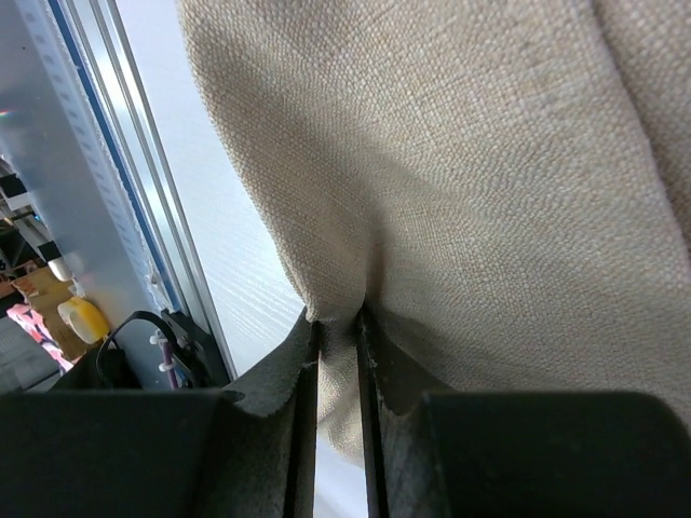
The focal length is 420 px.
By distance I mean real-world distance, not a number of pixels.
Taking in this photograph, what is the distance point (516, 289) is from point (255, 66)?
80 mm

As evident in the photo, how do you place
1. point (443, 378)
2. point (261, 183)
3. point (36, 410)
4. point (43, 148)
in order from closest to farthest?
point (36, 410) → point (261, 183) → point (443, 378) → point (43, 148)

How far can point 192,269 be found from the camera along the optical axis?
265mm

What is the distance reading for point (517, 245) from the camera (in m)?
0.095

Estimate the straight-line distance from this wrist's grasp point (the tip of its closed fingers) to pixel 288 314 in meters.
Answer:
0.057

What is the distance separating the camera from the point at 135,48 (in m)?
0.181

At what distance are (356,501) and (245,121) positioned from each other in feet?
0.789

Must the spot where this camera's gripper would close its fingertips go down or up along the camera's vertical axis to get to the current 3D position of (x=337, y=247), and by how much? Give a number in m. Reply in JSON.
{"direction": "up", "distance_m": 0.024}

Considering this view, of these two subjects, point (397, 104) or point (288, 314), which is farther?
point (288, 314)

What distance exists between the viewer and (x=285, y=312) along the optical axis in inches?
7.94

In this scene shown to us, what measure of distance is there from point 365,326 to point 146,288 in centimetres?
29.1

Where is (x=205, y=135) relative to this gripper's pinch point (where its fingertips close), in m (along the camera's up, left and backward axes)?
(0.073, 0.055, -0.026)

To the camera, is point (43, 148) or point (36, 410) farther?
point (43, 148)

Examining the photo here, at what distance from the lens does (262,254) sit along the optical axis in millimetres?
190

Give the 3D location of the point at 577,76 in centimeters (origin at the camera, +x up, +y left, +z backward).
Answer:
(3.1, -3.9, -7.0)

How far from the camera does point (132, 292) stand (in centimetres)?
41.7

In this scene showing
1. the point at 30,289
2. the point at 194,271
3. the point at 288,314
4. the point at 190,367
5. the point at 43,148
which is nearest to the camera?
the point at 288,314

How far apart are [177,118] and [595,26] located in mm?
167

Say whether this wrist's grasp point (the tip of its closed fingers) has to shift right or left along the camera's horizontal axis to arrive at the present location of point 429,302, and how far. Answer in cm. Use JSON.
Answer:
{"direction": "right", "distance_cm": 2.7}

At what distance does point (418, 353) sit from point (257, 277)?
9.6 centimetres

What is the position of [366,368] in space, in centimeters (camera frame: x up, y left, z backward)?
(-2.5, -0.5, -9.7)

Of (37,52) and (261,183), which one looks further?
(37,52)

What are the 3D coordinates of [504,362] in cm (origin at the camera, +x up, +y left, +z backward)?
(-2.8, -4.4, -11.5)

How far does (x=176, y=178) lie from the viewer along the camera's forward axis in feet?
0.714

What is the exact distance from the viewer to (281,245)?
116 millimetres

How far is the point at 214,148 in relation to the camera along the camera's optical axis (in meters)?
0.175

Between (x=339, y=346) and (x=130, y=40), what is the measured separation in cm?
15.9
